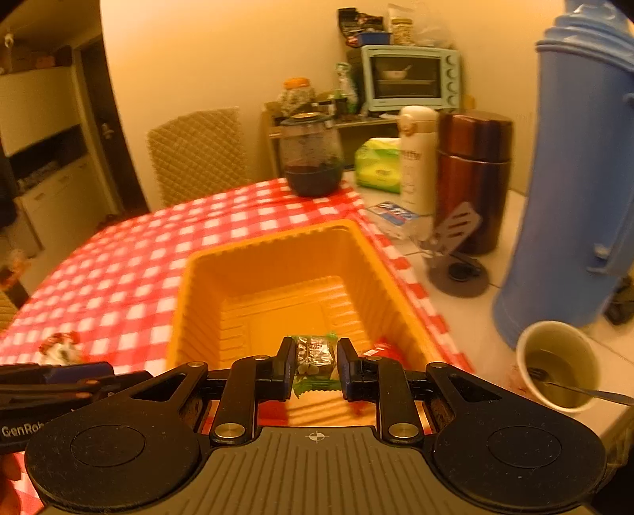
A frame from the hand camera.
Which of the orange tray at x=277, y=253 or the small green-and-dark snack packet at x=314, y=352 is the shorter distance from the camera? the small green-and-dark snack packet
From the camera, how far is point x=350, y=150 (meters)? 1.370 meters
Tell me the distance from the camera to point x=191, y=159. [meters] 1.137 meters
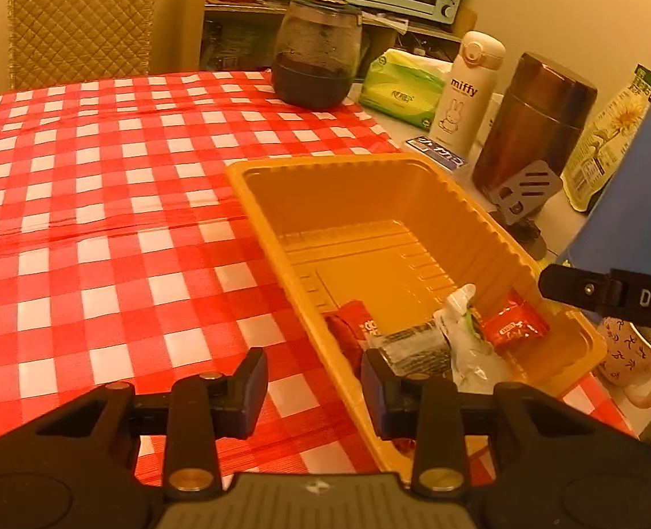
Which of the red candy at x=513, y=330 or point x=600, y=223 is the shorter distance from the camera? the red candy at x=513, y=330
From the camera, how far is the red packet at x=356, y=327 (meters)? 0.293 meters
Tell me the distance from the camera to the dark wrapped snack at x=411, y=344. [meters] 0.280 meters
